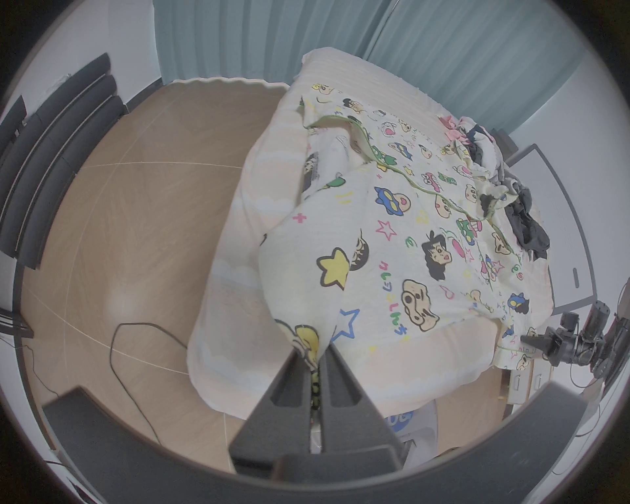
**So how far away from us is the spot at column 410, row 396 in this picture?**
About 12.3 centimeters

**I'd like the distance from the camera to the spot at column 251, row 228.**
About 16.0 centimeters

**Estimate the real-world distance between the spot at column 232, row 182 and the spot at column 251, row 364.**
About 70.7 centimeters

**Please tell me the depth of the spot at column 251, row 364 as seen from the camera.**
About 10.8 centimeters

**What's the camera depth reading for the spot at column 232, row 182?**
About 63.4 centimeters

